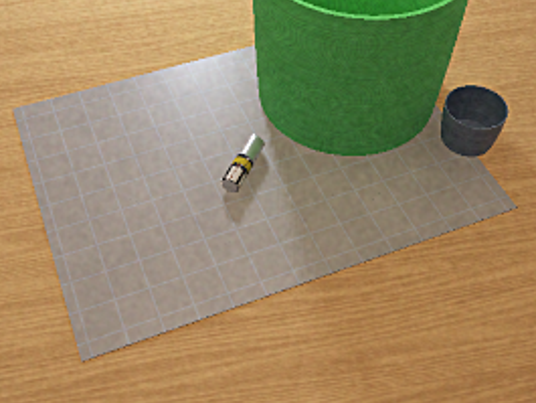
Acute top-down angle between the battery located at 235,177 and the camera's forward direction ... 22 deg
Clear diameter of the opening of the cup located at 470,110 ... 0.07m
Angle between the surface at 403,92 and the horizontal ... 87 deg
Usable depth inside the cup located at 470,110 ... 0.05m
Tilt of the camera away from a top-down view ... 38 deg
